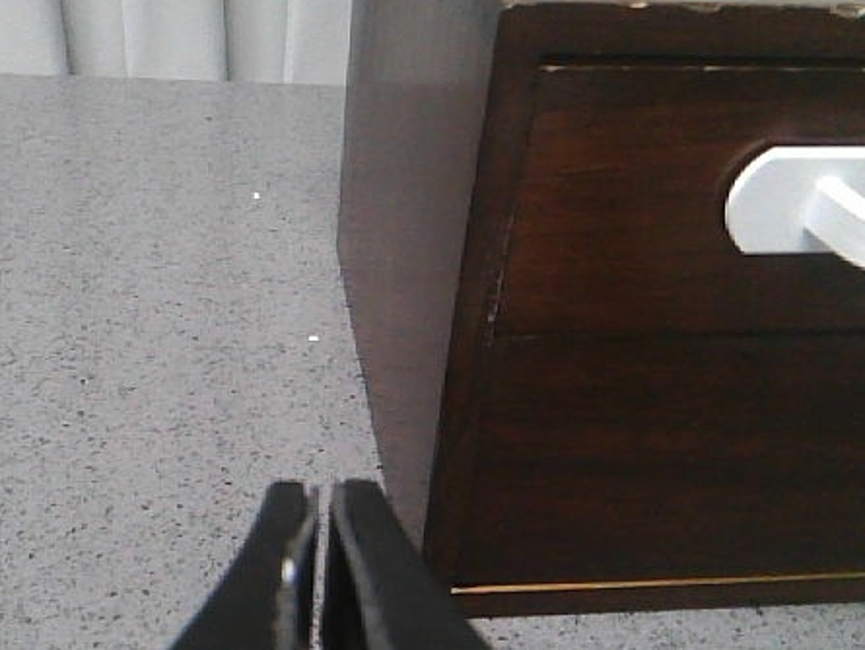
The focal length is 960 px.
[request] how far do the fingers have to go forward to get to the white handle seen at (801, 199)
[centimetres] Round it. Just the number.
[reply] 14
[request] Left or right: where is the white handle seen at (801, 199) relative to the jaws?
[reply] right
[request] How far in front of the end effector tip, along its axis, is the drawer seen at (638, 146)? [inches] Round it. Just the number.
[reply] 5
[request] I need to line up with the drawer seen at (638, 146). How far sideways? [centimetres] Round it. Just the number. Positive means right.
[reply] 8
